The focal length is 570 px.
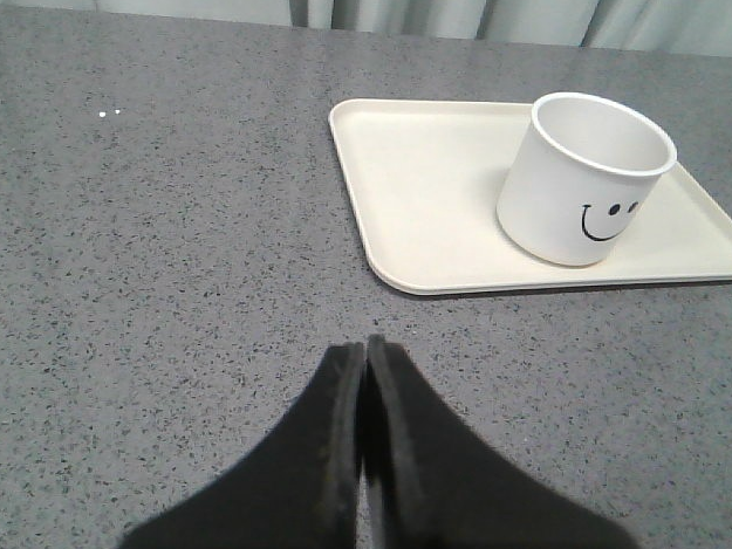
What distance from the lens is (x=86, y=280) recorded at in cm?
33.1

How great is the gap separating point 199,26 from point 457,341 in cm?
42.1

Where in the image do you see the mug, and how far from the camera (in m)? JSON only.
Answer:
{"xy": [585, 180], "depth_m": 0.342}

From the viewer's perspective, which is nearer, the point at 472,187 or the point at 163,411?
the point at 163,411

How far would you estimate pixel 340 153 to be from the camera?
435 millimetres

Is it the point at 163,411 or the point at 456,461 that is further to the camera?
the point at 163,411

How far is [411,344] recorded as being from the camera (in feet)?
1.11

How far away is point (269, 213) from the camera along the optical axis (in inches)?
15.53

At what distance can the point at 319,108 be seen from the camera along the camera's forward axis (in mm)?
497

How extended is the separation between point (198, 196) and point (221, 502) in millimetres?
354

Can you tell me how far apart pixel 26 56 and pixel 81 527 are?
40.5 centimetres

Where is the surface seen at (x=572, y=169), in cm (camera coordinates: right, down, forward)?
(12.2, -6.2, 33.8)

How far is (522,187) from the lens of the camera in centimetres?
37.5

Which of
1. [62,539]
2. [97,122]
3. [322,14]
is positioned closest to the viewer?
[62,539]

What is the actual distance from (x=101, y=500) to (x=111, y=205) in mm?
194

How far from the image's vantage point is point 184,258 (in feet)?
1.16

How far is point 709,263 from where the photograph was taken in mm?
430

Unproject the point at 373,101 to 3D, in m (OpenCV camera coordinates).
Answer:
(0.006, -0.151, 0.495)
